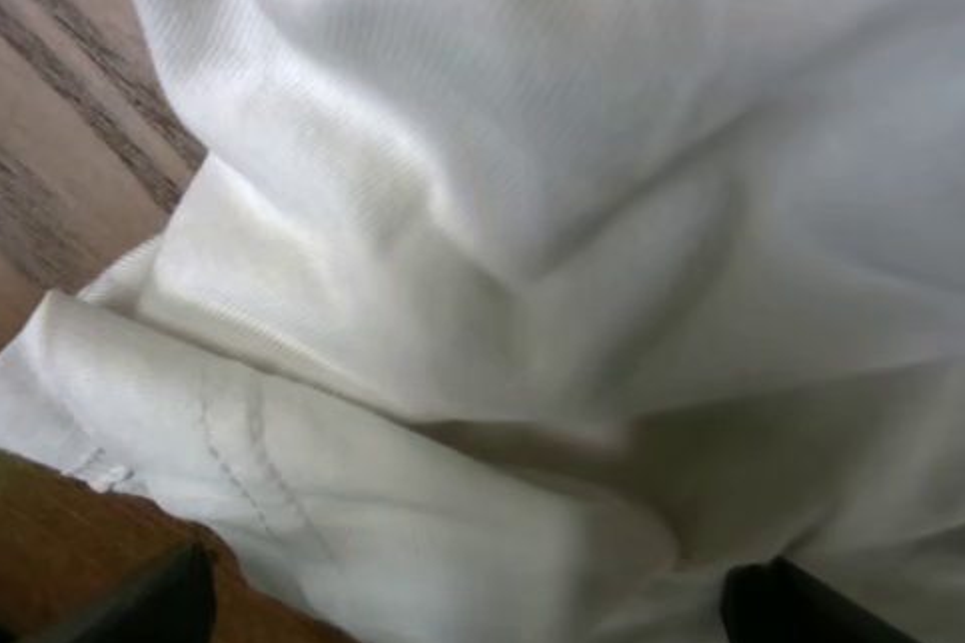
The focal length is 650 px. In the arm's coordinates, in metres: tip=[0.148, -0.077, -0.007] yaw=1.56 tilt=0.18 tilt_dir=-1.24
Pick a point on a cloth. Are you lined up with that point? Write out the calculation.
Cloth: at (608, 312)
Spot straight below the gripper: (469, 574)
Error right in the image ≈ 0.016 m
Error up in the image ≈ 0.041 m
Image right, in the arm's axes = (cos(yaw), sin(yaw)) = (cos(1.56), sin(1.56)) = (0.011, 1.000)
Image up, in the arm's axes = (-sin(yaw), cos(yaw)) = (-1.000, 0.011)
Move = error right × image right + error up × image up = 0.016 × (0.011, 1.000) + 0.041 × (-1.000, 0.011) = (-0.041, 0.016) m
New position = tip + move = (0.148, -0.077) + (-0.041, 0.016) = (0.107, -0.061) m
Length of the move = √((-0.041)² + 0.016²) = 0.044 m
Lined up (within 0.02 m)? 0.044 ≥ 0.02, so no
